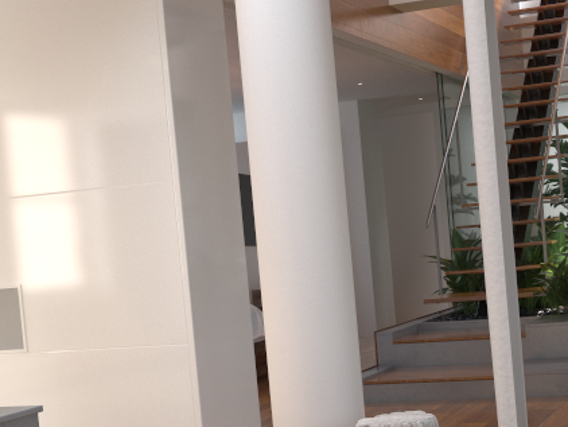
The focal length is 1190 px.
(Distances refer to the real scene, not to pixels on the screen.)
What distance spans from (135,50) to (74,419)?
1.72m

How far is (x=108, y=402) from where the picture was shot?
18.2 feet

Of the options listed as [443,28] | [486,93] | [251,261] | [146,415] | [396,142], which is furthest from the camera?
[396,142]

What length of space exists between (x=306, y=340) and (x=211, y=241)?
1.62 meters

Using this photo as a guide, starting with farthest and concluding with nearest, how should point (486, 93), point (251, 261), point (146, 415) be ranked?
point (251, 261), point (146, 415), point (486, 93)

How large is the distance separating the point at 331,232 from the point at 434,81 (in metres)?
7.00

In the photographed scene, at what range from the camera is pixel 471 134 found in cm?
1056

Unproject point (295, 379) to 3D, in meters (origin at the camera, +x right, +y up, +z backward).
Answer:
(0.04, -0.57, -4.08)

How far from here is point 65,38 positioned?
18.4ft

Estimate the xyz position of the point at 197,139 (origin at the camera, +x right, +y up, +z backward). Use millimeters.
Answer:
(-395, 337, -5570)

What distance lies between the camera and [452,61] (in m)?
9.73

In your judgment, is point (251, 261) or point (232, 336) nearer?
point (232, 336)

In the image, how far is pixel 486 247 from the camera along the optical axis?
3.99m

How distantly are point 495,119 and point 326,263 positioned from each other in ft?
2.49

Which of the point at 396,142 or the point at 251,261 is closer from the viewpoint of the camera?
the point at 251,261

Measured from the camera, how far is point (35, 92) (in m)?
5.68

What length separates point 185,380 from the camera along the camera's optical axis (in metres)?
5.39

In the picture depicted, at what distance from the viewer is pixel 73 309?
562 centimetres

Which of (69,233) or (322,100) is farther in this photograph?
(69,233)

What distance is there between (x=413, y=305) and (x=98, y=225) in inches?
308

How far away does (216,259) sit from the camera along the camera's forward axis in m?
5.63

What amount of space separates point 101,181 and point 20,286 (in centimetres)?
66

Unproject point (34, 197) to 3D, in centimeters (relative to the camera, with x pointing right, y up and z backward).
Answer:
(-116, 7, -569)
